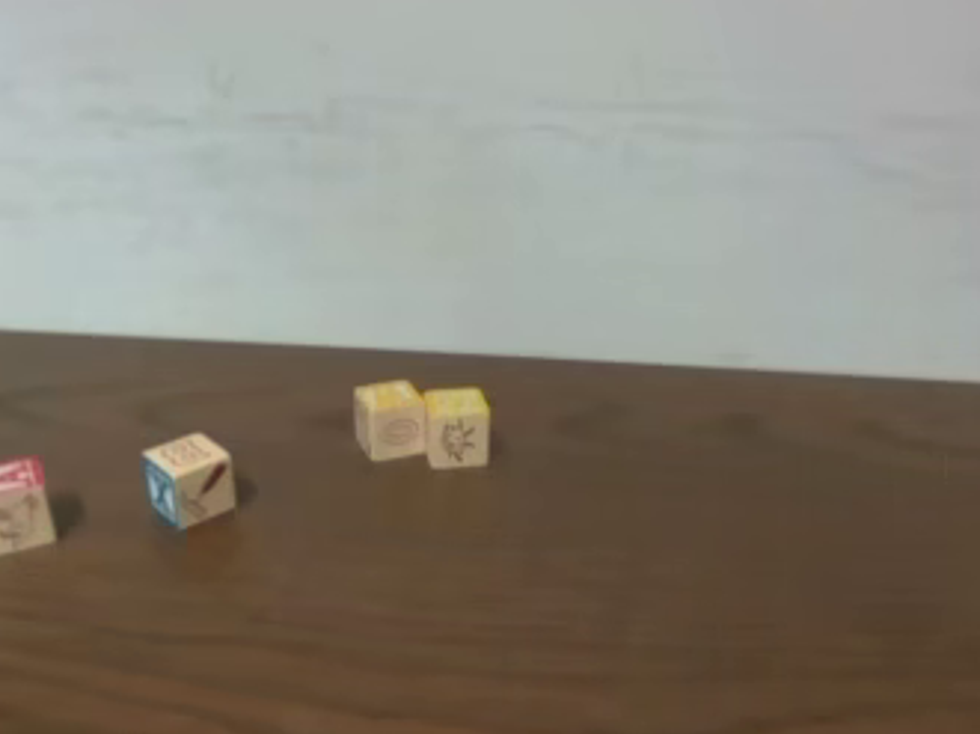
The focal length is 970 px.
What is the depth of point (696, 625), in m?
0.383
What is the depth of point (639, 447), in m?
0.508
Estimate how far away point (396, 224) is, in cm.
56.4
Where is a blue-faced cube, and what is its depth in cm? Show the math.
Location: (185, 465)
Opposite edges: (149, 494), (231, 467)
Span in pixels = √((231 - 149)² + (494 - 467)²) = 86 px
True span ≈ 3.8 cm
Depth = focal length × true span / span in pixels = 970 × 3.8 / 86 = 42.9 cm
